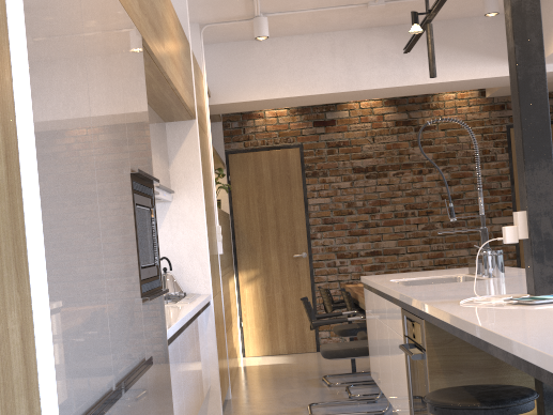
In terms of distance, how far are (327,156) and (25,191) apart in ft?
26.9

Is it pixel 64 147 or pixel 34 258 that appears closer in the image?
pixel 34 258

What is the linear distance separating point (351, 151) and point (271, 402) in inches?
142

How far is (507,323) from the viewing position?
2.51 meters

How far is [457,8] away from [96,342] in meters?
6.06

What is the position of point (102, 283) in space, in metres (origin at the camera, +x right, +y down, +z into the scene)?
(-0.43, 0.19, 2.32)

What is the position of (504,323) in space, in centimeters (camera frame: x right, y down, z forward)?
(59, 30, 252)

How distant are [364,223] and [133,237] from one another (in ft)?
22.9

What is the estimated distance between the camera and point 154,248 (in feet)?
11.3

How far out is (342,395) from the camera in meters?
6.97

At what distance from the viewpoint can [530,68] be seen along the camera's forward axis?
11.0 ft

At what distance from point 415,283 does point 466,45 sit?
344cm

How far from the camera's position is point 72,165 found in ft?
6.87

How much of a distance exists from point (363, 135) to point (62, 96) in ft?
25.8

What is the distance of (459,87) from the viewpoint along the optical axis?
27.6 feet

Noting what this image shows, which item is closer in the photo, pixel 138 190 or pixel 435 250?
pixel 138 190

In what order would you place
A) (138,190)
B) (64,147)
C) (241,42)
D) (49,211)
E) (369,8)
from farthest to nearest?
(241,42)
(369,8)
(138,190)
(64,147)
(49,211)

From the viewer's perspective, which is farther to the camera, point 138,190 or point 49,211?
point 138,190

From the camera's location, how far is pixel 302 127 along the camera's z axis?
978 centimetres

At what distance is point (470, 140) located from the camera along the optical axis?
32.1ft

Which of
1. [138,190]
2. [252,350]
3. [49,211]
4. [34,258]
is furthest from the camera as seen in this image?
[252,350]

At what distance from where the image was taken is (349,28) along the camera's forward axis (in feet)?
26.2

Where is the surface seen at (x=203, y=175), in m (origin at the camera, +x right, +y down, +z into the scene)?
(-0.49, -0.21, 6.33)
